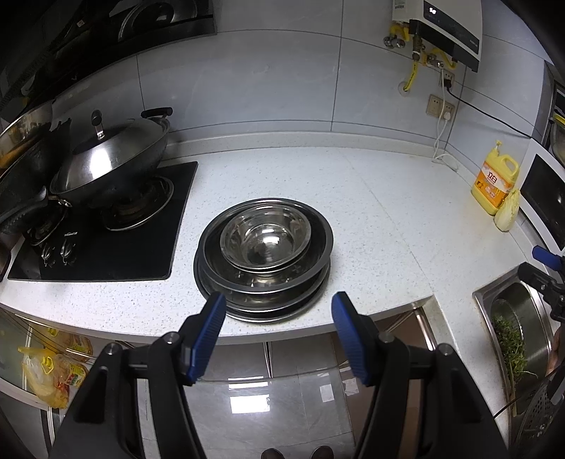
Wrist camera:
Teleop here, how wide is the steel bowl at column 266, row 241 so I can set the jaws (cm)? 12.7
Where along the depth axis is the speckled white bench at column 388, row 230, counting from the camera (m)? 0.399
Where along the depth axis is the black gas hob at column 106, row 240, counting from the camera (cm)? 35.0
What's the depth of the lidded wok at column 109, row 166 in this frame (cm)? 26.7
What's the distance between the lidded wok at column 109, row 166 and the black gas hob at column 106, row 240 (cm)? 17.1
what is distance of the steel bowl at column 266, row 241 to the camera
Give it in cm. 33.1
